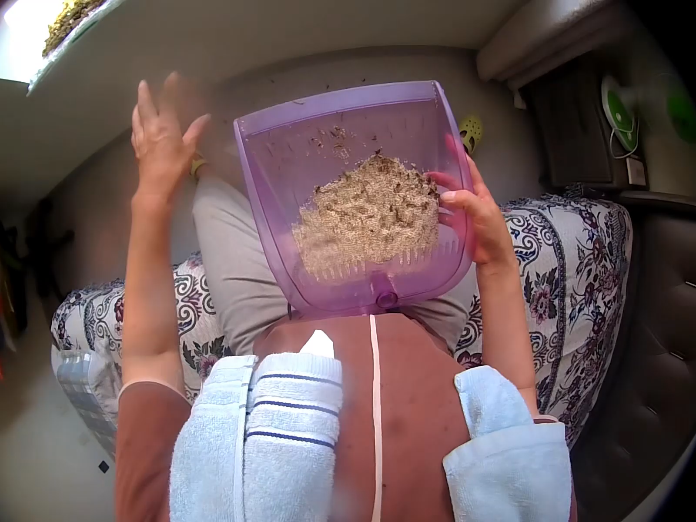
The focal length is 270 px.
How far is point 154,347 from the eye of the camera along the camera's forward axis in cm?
22.6

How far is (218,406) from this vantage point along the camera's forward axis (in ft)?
0.532

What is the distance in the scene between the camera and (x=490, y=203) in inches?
10.28

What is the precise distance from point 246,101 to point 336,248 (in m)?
0.794

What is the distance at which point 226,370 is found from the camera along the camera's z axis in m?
0.198

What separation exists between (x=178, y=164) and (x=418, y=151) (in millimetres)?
278

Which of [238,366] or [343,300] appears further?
[343,300]

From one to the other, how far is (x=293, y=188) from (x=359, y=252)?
0.116 m

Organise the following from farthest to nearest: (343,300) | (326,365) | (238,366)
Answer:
(343,300) → (238,366) → (326,365)

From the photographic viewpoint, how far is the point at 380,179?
0.325 metres

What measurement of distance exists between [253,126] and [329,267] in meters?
0.200

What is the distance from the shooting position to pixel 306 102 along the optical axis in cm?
27.5

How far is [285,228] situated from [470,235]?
227 millimetres

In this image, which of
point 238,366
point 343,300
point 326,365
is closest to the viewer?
point 326,365

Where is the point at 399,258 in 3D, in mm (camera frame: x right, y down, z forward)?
(68, -4, 347)

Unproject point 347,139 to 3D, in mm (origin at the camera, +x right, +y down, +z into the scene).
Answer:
(2, -146, 299)

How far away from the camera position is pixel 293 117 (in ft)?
0.913

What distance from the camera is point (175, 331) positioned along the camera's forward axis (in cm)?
26.0

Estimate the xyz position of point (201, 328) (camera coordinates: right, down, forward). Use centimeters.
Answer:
(-31.3, 14.3, 50.0)

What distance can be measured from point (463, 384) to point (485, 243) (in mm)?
153

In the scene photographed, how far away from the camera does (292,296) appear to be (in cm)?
29.9
